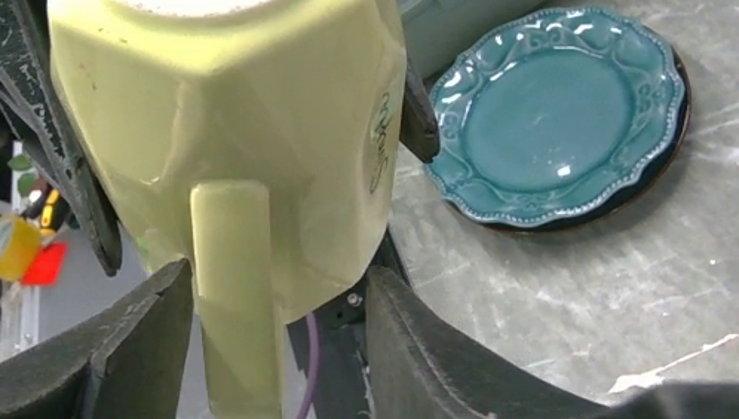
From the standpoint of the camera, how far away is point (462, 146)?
57.6 cm

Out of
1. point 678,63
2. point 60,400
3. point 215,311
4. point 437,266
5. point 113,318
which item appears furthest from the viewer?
point 437,266

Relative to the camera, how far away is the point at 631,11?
23.24 inches

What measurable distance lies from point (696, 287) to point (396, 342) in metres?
0.429

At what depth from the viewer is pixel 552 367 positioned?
19.34 inches

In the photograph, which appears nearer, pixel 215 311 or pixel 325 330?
pixel 215 311

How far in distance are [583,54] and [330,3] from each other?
0.493 meters

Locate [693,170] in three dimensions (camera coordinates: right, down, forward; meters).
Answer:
(0.239, -0.029, 0.504)

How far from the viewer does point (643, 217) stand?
50.7 cm

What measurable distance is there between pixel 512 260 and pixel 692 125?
0.170m

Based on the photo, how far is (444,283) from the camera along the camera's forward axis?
1.851 feet

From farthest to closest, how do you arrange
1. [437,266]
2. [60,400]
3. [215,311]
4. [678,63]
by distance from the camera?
[437,266]
[678,63]
[215,311]
[60,400]

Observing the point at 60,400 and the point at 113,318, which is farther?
the point at 113,318

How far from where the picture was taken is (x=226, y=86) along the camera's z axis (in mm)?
107

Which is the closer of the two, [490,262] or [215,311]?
[215,311]

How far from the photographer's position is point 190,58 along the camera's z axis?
0.341 ft

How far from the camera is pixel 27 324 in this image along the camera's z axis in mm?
846

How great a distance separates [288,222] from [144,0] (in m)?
0.053

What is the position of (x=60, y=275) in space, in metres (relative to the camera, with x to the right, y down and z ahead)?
(-0.433, 0.093, 0.859)

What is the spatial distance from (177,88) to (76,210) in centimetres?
7.6

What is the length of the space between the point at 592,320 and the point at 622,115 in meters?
0.158

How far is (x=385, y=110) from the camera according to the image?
0.449 feet

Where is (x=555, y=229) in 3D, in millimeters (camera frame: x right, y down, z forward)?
(138, 15, 500)
